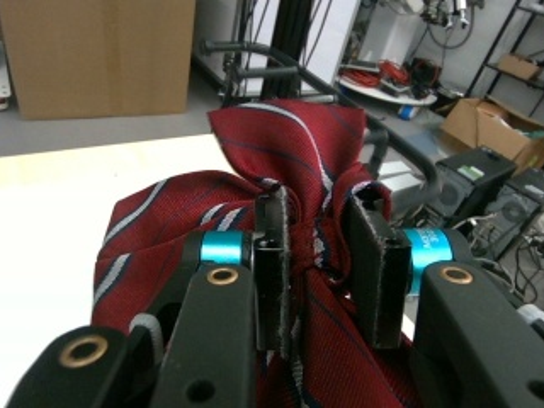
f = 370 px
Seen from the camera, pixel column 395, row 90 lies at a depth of 270.7 centimetres.
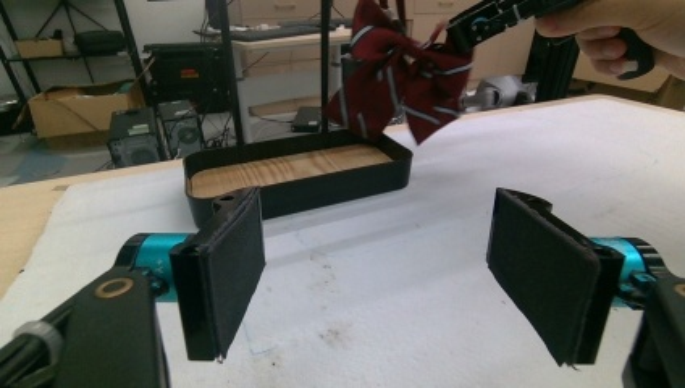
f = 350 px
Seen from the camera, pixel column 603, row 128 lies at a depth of 48.0 centimetres.
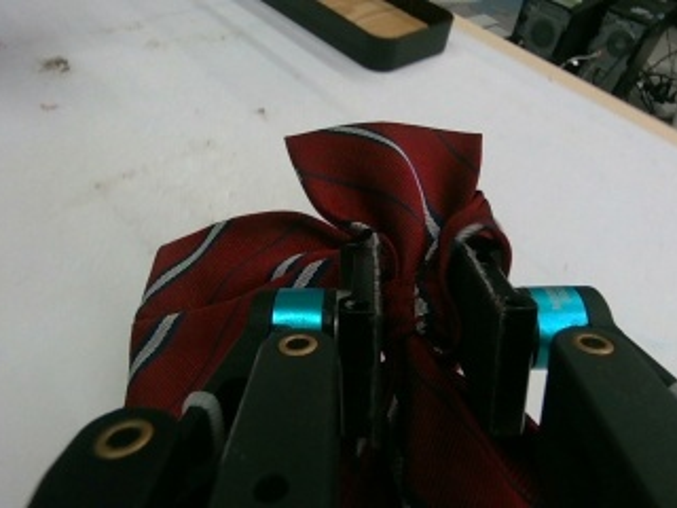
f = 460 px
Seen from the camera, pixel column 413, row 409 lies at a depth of 9.4 centimetres.
